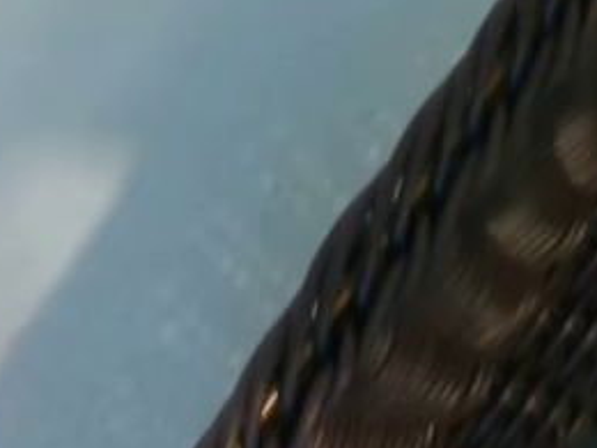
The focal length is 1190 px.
Q1. Tell me the distance from the camera to the surface at 95,56. I need it in centimeters. Number only.
A1. 28.6

Q2. Say how far the surface at 17,97 is from the surface at 191,152. I need it in centimeters. Number only.
A2. 4.4

Q3. depth of the surface at 191,152
I need it in centimeters. Number only.
A3. 27.9

Q4. What is the distance between the camera and the surface at 17,97? I need it in centimeters. Number only.
A4. 28.8

Q5. From where this photo was taken, how far away is the surface at 237,242? I need it in centimeters. Number only.
A5. 27.9

Q6. Quick check: how far is the surface at 134,258 from the surface at 237,242? I need it in centimeters. Number only.
A6. 2.4

Q7. Looking at this photo, what's the depth of the surface at 504,444? I need it in centimeters. Number only.
A7. 26.8

Q8. I want to know how far the surface at 504,444 is from the surface at 95,56. I need it in centimeters. Number only.
A8. 13.0

